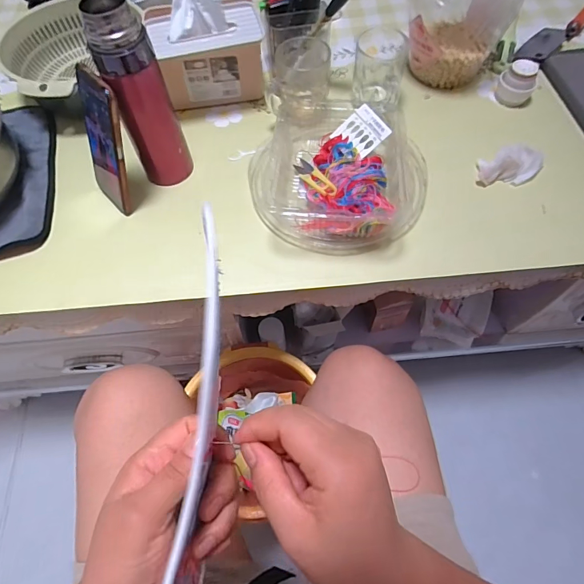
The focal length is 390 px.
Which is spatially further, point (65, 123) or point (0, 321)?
point (65, 123)

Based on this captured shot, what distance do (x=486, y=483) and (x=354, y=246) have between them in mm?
842

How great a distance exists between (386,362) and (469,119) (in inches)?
15.35

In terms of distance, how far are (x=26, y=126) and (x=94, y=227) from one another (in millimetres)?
241

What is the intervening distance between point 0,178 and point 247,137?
0.33 m

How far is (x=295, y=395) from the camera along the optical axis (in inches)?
26.97

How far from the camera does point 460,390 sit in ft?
3.27

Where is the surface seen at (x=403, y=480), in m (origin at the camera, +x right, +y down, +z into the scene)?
(0.123, 0.207, 0.429)

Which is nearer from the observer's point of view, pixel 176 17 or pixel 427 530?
pixel 427 530

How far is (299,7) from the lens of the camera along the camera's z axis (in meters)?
0.58

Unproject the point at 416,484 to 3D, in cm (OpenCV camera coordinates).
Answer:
(13.7, 21.1, 42.8)

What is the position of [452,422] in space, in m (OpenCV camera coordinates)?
(0.421, 0.340, 1.022)

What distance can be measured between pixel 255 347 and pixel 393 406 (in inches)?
10.97

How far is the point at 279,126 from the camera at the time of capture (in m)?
0.52

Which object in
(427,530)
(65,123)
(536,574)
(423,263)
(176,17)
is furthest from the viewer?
(536,574)

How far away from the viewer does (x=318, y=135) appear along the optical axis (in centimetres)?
58.1

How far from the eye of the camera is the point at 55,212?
53.4cm

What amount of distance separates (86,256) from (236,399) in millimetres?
405

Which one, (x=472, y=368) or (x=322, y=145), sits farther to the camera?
(x=472, y=368)

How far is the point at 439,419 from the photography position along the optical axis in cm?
103.6

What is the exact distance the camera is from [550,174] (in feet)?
1.73

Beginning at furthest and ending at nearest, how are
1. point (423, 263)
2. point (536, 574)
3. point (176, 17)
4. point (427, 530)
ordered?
point (536, 574), point (176, 17), point (423, 263), point (427, 530)

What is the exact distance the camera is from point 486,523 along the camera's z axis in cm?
97.8
